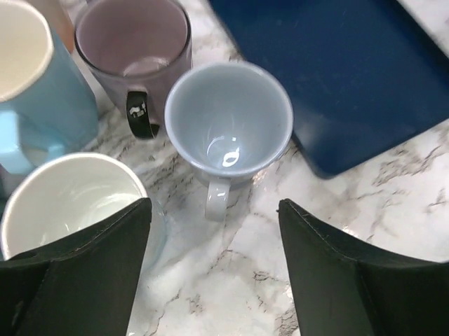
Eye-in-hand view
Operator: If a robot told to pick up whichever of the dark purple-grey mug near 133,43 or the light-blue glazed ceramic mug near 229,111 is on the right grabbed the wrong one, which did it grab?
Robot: the dark purple-grey mug
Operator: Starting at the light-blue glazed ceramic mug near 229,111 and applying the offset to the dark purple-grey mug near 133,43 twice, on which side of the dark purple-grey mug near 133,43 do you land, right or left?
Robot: left
